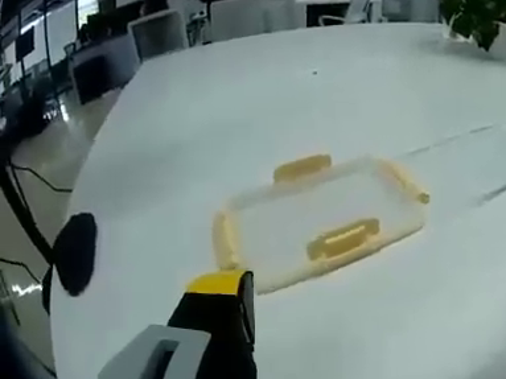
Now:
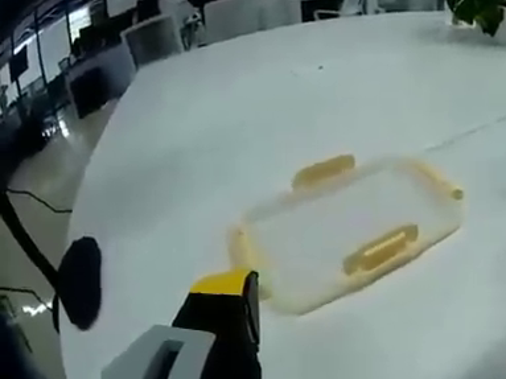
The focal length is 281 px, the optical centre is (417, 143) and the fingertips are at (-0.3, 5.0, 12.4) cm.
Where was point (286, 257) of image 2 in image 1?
[262, 241]
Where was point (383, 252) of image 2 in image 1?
[345, 242]
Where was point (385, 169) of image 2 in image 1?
[360, 170]
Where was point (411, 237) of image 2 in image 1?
[372, 230]
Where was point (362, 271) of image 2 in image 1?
[325, 258]
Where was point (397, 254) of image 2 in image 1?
[359, 245]
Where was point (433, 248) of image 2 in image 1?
[396, 244]
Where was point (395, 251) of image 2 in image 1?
[357, 243]
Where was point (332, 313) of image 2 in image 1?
[296, 294]
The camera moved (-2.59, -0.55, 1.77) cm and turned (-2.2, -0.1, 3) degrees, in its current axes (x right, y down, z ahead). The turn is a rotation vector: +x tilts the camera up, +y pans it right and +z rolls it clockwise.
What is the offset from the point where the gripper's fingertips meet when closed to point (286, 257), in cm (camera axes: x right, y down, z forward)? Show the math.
Match in image 1: (262, 241)
Lens distortion: too large to triangulate
Estimated depth ≈ 18.7 cm
Right of the camera ≈ -10.1 cm
Down from the camera ≈ 8.7 cm
From the fingertips = (right, down, depth) − fingertips = (-10.1, 8.7, 18.7) − (-0.3, 5.0, 12.4) = (-9.8, 3.7, 6.3) cm
Between the fingers? no
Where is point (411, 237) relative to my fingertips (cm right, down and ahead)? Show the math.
Match in image 1: (372, 230)
Lens distortion: small
With the camera's turn undone = (372, 230) rotated by (2.2, 0.1, -3) degrees = (377, 220)
Disparity in x = 377 − 411 = -34 px
Pixels from centre = 377 − 417 = -40 px
Depth = (focal length × move right − pixels from centre × move ahead) / disparity = (281 × (-2.59) − (-40) × 1.77) / (-34) = (-727.79 − (-70.8)) / (-34) = -656.99 / (-34) = 19.3 cm
Right of the camera ≈ -0.4 cm
Down from the camera ≈ 6.7 cm
From the fingertips = (right, down, depth) − fingertips = (-0.4, 6.7, 19.3) − (-0.3, 5.0, 12.4) = (-0.1, 1.7, 6.9) cm
Between the fingers? no
